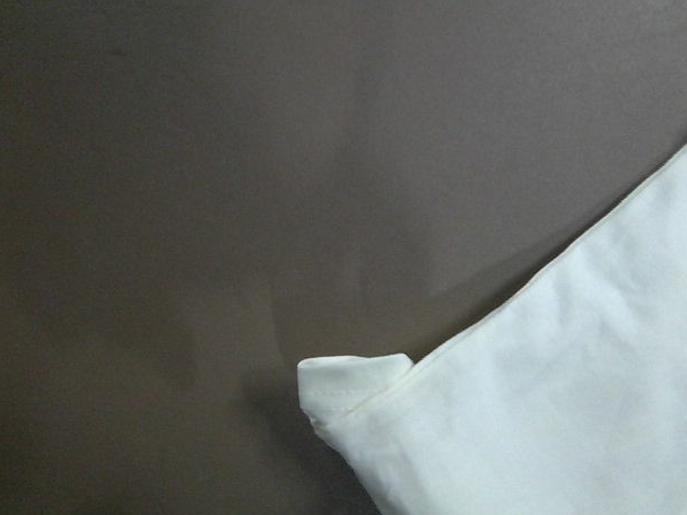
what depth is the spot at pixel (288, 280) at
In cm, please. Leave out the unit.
21.7

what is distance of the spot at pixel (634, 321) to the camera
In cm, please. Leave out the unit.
22.4

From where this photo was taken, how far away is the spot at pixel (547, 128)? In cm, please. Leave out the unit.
22.4

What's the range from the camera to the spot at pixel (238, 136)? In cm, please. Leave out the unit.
21.4

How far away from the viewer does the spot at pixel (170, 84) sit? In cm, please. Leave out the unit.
21.1

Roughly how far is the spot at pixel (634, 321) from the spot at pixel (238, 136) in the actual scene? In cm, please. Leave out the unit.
18.5

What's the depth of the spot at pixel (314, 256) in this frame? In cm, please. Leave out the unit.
21.8

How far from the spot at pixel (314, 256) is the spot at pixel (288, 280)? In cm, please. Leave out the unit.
1.5

